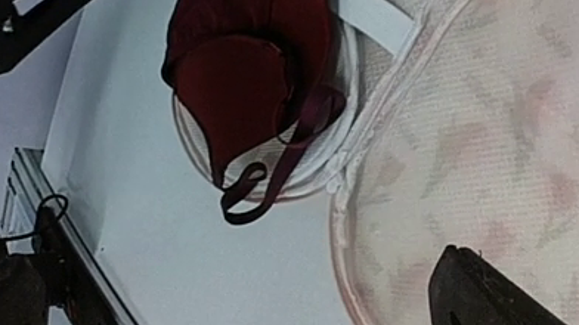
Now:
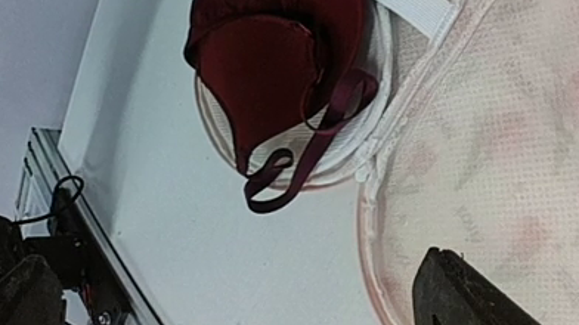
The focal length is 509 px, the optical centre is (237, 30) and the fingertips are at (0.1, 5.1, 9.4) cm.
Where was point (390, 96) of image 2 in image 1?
[357, 110]
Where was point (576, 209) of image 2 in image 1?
[538, 212]
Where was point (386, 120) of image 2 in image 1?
[354, 133]
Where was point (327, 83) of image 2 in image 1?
[297, 99]
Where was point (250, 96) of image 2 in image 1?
[225, 113]
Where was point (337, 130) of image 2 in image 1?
[308, 144]
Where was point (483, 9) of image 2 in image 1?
[444, 26]
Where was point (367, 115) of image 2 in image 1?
[335, 129]
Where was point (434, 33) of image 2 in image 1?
[398, 49]
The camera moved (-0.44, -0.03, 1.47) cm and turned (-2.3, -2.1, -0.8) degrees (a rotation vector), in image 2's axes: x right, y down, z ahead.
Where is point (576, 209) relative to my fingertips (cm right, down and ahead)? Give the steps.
In image 1: (538, 212)
Lens distortion: too large to triangulate
Depth ≈ 19.0 cm
Right of the camera ≈ 15.7 cm
Down from the camera ≈ 8.3 cm
Offset = (right, down, depth) − fingertips = (15.7, 8.3, 19.0) − (0.1, 5.1, 9.4) = (15.6, 3.2, 9.6) cm
Is that point where the fingertips would close? no
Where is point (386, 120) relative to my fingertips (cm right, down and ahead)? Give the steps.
In image 1: (354, 133)
Lens distortion: too large to triangulate
Depth ≈ 26.5 cm
Right of the camera ≈ 8.0 cm
Down from the camera ≈ 4.8 cm
Offset = (right, down, depth) − fingertips = (8.0, 4.8, 26.5) − (0.1, 5.1, 9.4) = (7.9, -0.3, 17.1) cm
Is that point where the fingertips would close? no
